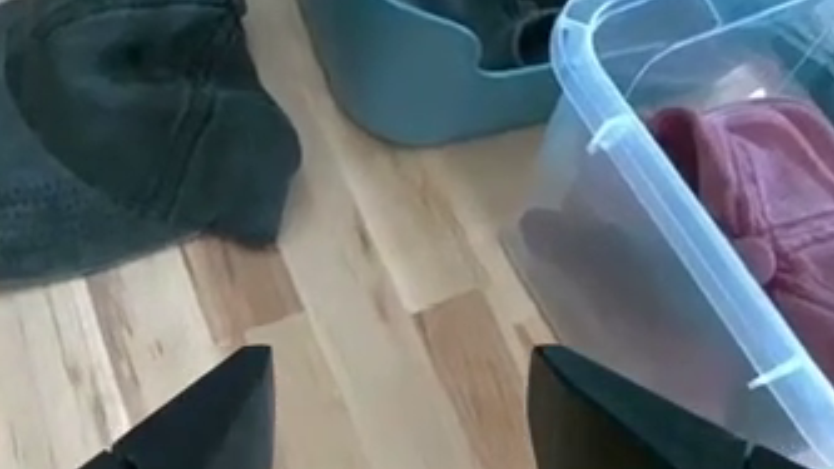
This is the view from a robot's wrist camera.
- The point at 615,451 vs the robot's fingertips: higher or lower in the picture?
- Lower.
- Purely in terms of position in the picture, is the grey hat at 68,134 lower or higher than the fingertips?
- Higher.
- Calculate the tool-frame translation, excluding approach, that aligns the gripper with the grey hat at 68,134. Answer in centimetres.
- Left 12.7 centimetres; down 2.5 centimetres.
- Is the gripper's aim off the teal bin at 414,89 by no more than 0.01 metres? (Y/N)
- N.
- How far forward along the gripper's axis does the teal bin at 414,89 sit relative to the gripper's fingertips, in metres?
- ~0.258 metres.
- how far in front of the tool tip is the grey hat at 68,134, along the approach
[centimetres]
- ~24.5 centimetres.
